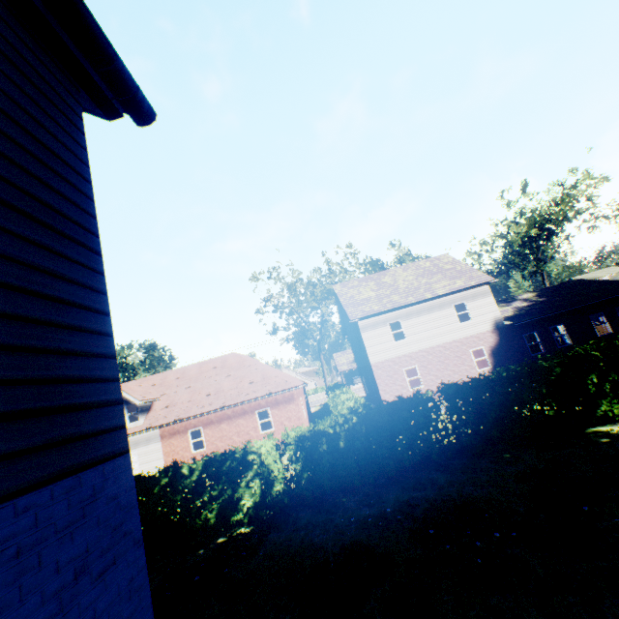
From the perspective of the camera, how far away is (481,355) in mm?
26734

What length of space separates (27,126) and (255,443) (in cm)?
934

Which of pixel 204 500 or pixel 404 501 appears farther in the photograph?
pixel 204 500

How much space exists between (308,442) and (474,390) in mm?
5476

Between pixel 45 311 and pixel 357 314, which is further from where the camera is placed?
pixel 357 314

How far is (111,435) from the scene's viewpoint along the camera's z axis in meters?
2.03

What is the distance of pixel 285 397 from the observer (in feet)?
73.3

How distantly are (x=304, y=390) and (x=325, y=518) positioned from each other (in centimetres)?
2209

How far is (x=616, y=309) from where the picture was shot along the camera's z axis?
22.4 meters

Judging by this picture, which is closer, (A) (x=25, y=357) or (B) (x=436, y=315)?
(A) (x=25, y=357)

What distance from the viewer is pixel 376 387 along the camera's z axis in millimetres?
22797

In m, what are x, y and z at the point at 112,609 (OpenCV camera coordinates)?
(-1.07, 1.63, 1.68)

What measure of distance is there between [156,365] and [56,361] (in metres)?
41.4

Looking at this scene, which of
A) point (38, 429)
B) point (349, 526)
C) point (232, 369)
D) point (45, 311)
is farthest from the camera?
point (232, 369)

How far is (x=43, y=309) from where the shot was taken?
1779 millimetres

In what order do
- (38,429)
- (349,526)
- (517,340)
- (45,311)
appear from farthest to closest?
1. (517,340)
2. (349,526)
3. (45,311)
4. (38,429)

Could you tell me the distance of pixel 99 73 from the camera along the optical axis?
2.80 m

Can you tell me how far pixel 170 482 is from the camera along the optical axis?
30.9 ft

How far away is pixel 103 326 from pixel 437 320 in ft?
76.8

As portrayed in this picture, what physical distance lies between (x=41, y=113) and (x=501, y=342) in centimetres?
2586

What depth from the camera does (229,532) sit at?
924 cm

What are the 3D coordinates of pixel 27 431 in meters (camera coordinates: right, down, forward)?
(-1.36, 0.59, 1.49)

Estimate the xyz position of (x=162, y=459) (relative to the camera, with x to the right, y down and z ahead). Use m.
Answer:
(-10.44, 10.65, 21.91)
